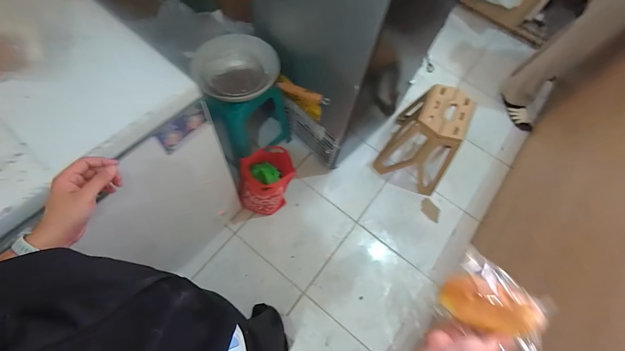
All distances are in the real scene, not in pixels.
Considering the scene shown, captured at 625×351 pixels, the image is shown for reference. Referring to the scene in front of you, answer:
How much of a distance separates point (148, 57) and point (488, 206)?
1478mm

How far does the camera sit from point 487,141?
5.007 ft

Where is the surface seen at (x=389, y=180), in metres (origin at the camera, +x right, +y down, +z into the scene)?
(0.391, 0.023, 1.442)

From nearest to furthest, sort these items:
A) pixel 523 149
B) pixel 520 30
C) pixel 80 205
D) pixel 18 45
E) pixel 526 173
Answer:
pixel 80 205 < pixel 18 45 < pixel 526 173 < pixel 523 149 < pixel 520 30

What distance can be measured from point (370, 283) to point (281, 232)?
447mm

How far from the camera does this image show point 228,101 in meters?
0.97

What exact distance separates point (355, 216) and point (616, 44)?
1496 mm

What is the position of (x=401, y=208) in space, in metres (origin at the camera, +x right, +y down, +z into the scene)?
(0.437, 0.161, 1.400)

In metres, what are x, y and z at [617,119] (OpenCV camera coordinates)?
(1.224, -0.224, 1.141)

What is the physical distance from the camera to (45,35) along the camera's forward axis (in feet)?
1.89

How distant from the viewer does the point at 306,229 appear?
4.291 feet

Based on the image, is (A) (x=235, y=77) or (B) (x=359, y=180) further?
(B) (x=359, y=180)

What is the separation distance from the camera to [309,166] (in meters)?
1.43

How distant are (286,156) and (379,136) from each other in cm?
59.5

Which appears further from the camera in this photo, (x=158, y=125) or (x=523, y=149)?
(x=523, y=149)

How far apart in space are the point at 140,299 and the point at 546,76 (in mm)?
1917

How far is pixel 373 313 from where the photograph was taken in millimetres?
1165

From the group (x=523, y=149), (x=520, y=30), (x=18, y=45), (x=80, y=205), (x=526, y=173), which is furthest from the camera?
(x=520, y=30)

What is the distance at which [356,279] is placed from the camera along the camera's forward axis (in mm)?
1225

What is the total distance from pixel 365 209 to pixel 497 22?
151.6 centimetres

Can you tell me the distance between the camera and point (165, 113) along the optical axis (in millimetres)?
586

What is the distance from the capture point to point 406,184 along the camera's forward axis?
4.671 feet

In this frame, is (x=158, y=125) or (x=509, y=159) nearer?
(x=158, y=125)
